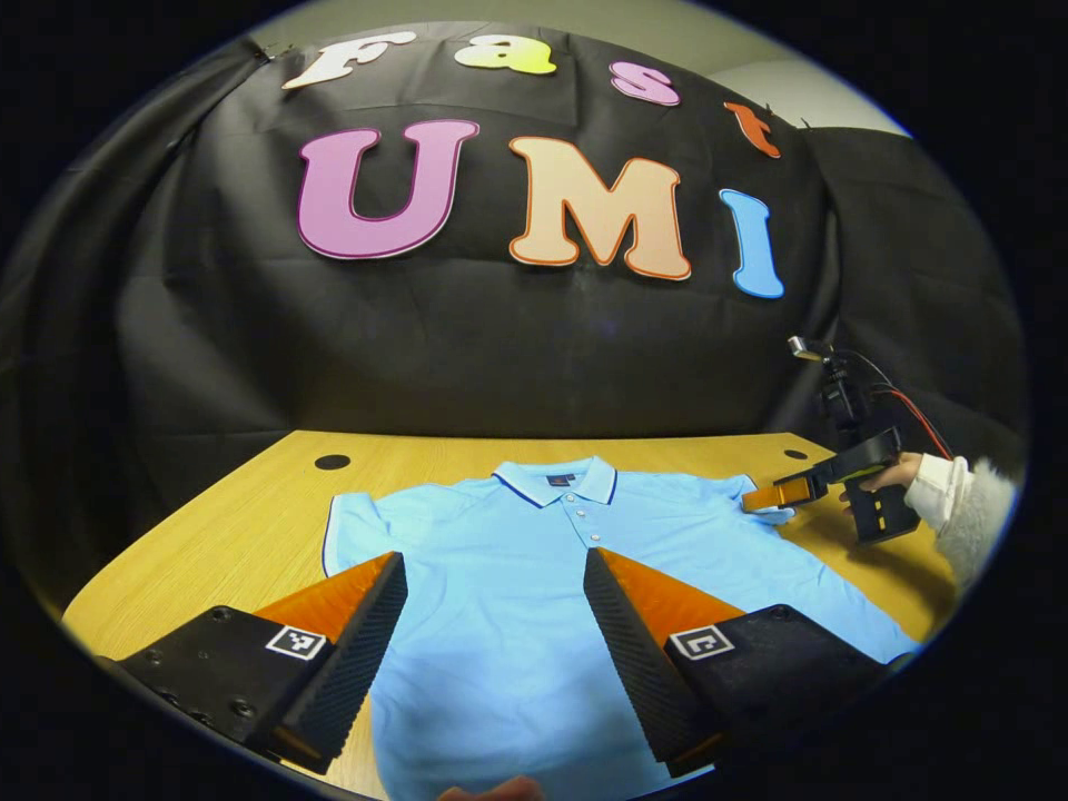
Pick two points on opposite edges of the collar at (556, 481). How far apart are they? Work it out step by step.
Actual size ≈ 14.0 cm
Edge pixels: (504, 483), (617, 480)
Size in the image = √((617 - 504)² + (483 - 480)²) = 113 px
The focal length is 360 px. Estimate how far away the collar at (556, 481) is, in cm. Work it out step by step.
Depth = focal length · actual size / size in the image = 360 · 14.0 / 113 = 44.6 cm
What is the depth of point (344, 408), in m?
0.561
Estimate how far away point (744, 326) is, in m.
0.554
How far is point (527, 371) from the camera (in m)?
0.560
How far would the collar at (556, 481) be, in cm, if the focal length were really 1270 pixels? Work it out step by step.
Depth = focal length · actual size / size in the image = 1270 · 14.0 / 113 = 157.3 cm
